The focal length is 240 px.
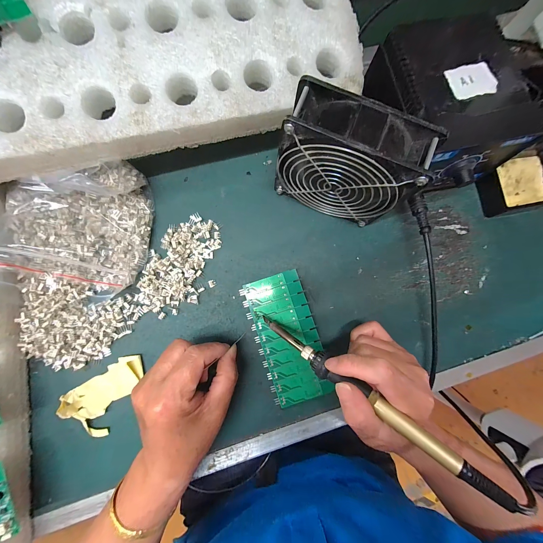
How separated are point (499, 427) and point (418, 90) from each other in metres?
0.70

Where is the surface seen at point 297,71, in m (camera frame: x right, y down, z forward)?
(0.024, -0.184, 0.216)

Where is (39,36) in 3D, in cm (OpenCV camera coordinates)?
(-18.8, -19.0, 19.0)

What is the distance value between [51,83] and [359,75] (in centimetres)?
26.6

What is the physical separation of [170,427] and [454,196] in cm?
39.0

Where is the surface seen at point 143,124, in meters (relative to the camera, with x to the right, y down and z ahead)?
(-0.110, -0.126, 0.201)

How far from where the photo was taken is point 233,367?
222 millimetres

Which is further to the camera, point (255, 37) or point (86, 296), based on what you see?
point (86, 296)

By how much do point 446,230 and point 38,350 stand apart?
1.566 ft

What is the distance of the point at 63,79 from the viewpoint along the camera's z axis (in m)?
0.19

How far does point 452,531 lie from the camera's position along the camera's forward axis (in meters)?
0.20

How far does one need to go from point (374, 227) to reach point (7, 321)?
40.3cm

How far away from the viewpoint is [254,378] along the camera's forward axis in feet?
0.87

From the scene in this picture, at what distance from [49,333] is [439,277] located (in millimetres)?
437

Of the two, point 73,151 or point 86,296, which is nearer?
point 73,151

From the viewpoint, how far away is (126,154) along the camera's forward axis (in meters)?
0.22

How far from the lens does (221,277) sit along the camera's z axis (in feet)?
0.89

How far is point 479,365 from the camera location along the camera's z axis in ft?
0.89

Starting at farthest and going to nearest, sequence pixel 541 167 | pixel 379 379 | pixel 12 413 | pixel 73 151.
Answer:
pixel 541 167, pixel 12 413, pixel 73 151, pixel 379 379

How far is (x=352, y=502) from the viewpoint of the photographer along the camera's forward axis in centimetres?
23.6

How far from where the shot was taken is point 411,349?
10.77 inches

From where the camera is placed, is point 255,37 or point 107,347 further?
point 107,347

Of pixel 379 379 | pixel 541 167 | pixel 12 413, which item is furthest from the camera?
pixel 541 167
